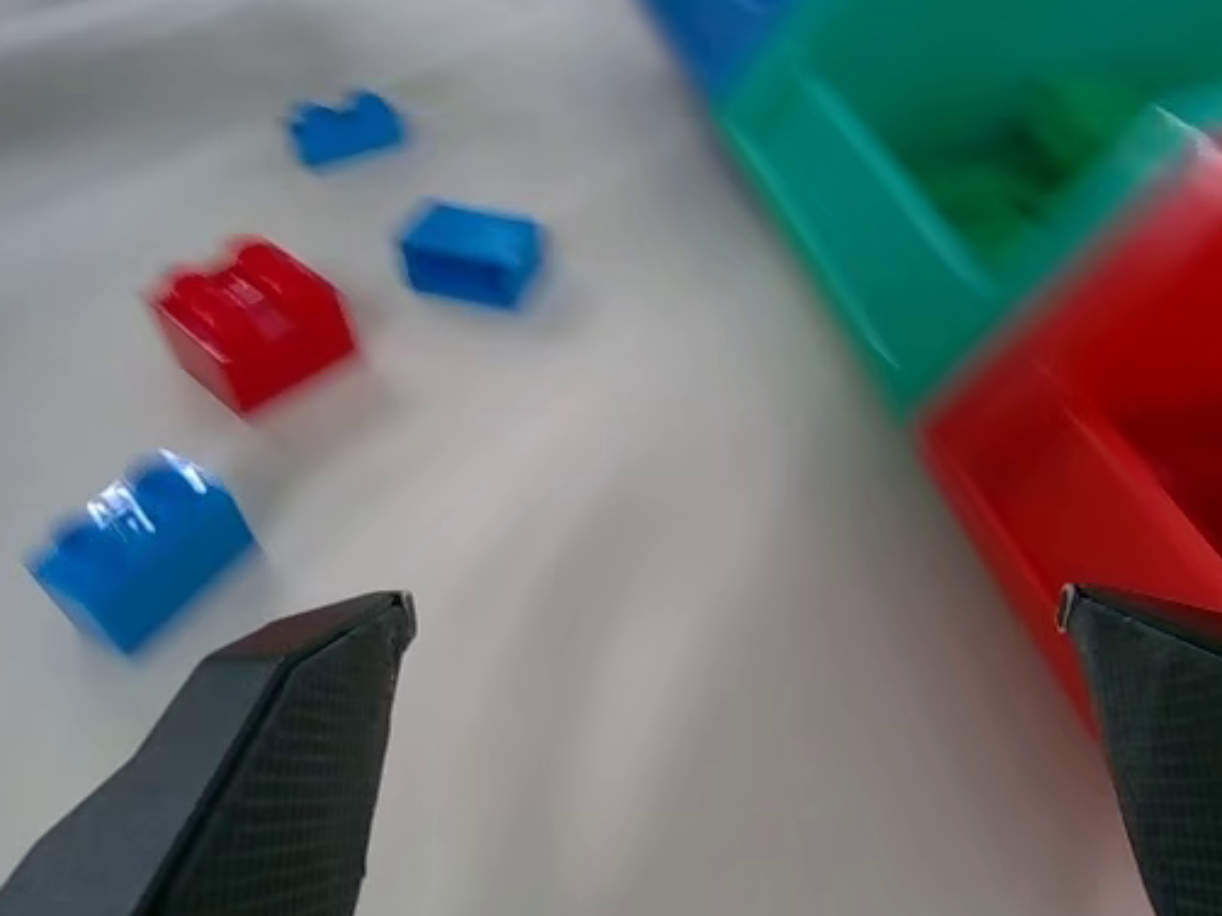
the small blue brick seen at (151, 543), width
A: 12.3 cm
B: 5.2 cm
C: 3.4 cm
D: 8.0 cm
C
width check, the glossy red studded block seen at (253, 324) vs 8 cm: is it wider
A: Yes
B: No
B
